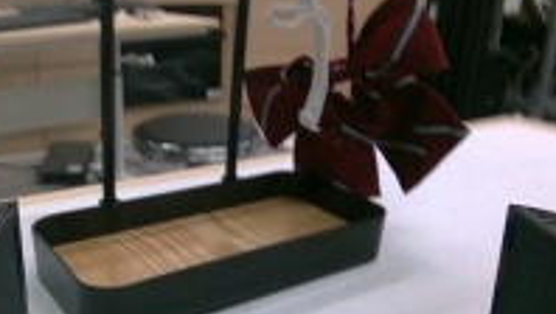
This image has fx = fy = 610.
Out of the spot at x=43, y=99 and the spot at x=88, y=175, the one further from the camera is the spot at x=88, y=175.
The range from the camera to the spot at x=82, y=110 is 2.05 m.
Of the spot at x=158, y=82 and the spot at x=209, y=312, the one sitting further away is the spot at x=158, y=82.
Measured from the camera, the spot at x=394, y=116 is 0.40 m away.
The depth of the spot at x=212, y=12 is 2.69 m.
